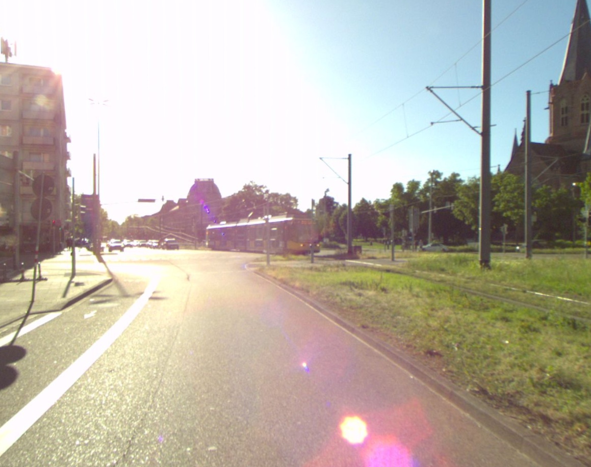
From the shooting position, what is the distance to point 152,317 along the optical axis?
381 inches

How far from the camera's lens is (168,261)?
94.7ft

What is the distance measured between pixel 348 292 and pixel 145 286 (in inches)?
287

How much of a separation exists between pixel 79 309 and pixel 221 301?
3.59 m

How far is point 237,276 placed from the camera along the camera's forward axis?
19.9m

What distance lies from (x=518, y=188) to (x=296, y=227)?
54.8 m

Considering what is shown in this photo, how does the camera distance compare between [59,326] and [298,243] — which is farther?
[298,243]

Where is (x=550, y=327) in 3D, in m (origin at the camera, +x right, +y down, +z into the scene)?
(3.92, 1.49, 7.96)

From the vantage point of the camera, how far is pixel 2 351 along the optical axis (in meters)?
6.75

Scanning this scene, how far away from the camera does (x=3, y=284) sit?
15.5 m

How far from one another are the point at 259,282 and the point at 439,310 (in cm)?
836

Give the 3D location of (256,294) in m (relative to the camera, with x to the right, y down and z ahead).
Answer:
(-1.29, 1.82, 13.73)

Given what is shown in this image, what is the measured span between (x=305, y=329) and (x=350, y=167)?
85.1ft

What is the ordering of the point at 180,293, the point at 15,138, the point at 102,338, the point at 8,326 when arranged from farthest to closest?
the point at 15,138
the point at 180,293
the point at 8,326
the point at 102,338

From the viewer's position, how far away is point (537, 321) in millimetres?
8664

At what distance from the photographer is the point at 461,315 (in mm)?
9787

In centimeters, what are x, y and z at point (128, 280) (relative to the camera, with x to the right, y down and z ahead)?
(-687, 187, 1794)

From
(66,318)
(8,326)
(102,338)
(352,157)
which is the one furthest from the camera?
(352,157)

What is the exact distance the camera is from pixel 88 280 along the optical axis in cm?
1769

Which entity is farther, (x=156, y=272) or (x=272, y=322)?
(x=156, y=272)

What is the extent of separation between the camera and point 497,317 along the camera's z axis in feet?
31.6

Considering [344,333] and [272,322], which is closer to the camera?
[344,333]

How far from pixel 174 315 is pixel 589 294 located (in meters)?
10.3
